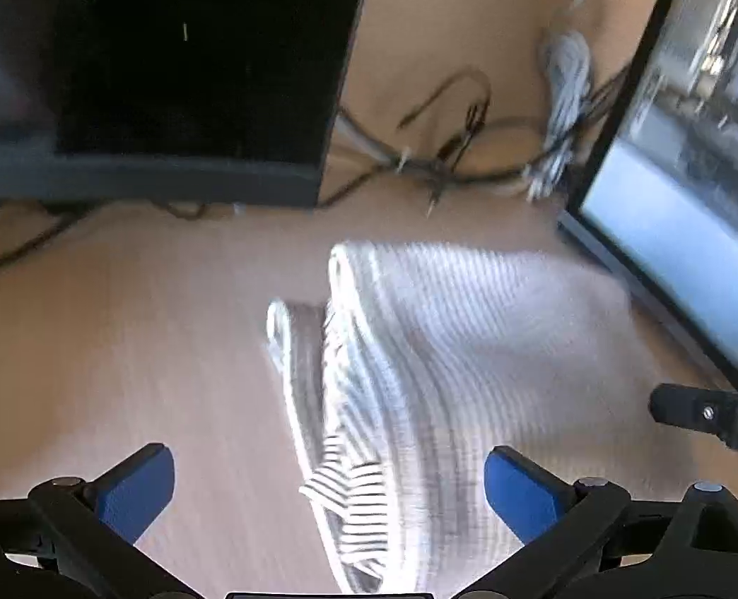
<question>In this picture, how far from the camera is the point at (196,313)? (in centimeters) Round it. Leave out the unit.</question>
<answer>27</answer>
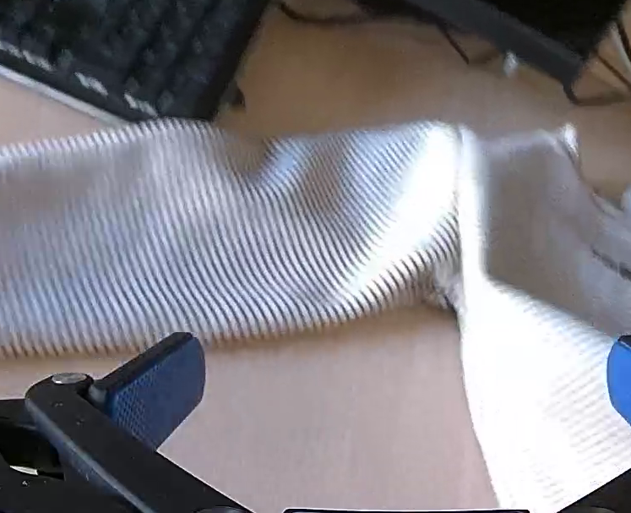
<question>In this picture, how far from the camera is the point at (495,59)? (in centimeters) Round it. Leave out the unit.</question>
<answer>48</answer>
